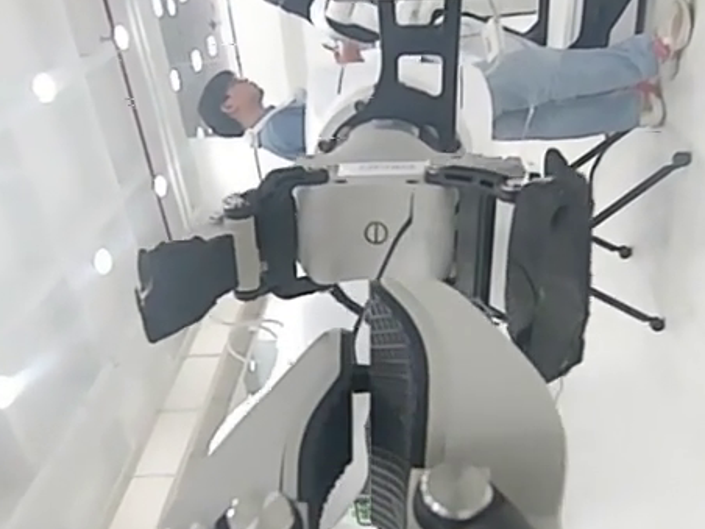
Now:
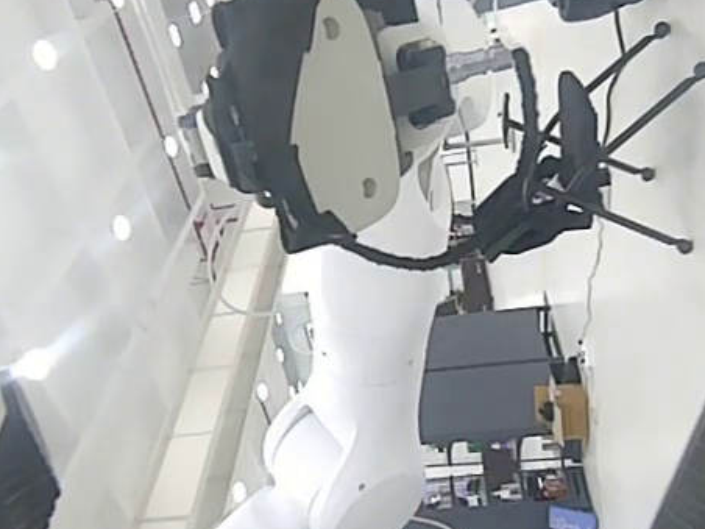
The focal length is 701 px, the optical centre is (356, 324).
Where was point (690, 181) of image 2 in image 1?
[664, 263]
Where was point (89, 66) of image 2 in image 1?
[87, 102]
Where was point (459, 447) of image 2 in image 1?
hidden
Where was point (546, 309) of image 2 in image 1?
hidden
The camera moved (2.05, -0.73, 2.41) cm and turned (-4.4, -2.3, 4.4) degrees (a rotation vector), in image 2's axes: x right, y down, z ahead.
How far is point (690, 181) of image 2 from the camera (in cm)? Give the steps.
Match in image 1: (664, 263)
Lens distortion: small
Corrected for the turn = (664, 263) rotated by (4.4, 2.3, -4.4) degrees = (694, 181)
Disparity in x = 694 − 690 = 4 px, too small to triangulate
Depth ≈ 249.7 cm
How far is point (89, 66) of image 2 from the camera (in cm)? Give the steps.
Match in image 1: (87, 102)
Lens distortion: small
Corrected for the turn = (87, 102) rotated by (4.4, 2.3, -4.4) degrees = (94, 66)
Disparity in x = 94 − 89 = 5 px, too small to triangulate
Depth ≈ 552.4 cm
